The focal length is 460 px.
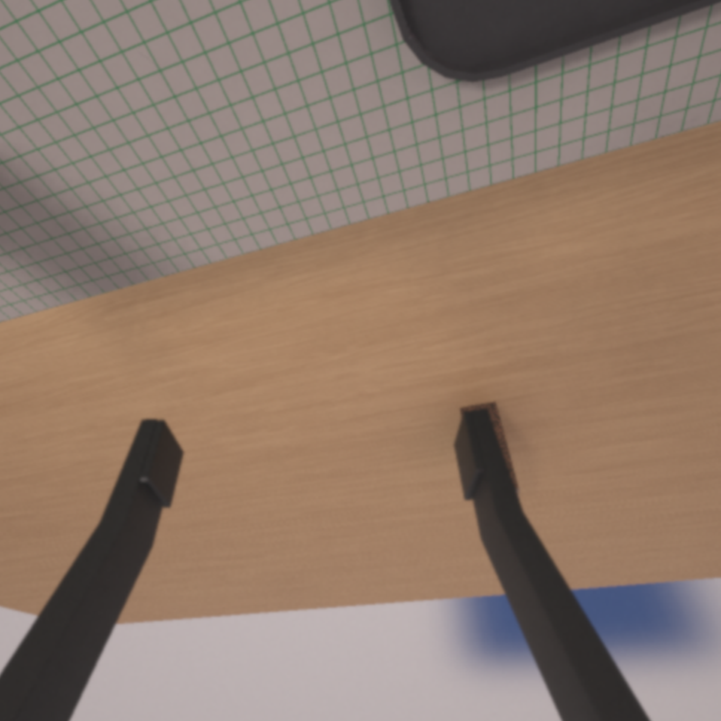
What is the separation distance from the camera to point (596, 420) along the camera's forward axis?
180.4 centimetres

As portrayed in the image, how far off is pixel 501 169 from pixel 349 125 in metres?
0.09

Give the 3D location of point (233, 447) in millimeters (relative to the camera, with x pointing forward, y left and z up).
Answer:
(1889, 533, -361)

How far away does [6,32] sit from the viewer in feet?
0.62

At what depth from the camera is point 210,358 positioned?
1438 millimetres

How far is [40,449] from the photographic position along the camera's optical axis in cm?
185.6

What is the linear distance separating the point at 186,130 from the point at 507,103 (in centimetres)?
15.9

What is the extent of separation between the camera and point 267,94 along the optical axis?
21.5 centimetres

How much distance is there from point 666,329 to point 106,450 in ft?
6.84

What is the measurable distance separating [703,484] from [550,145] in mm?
2671

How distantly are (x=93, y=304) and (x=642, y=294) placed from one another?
1.52 m

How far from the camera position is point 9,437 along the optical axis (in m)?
1.77

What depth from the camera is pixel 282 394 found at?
5.257 feet

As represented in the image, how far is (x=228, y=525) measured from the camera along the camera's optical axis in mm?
2577

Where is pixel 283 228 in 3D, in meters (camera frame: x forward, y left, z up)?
(0.273, 0.047, 0.080)

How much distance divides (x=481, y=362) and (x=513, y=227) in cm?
51.5

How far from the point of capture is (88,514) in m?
2.41

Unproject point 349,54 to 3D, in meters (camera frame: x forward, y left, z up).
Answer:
(0.204, 0.005, 0.138)
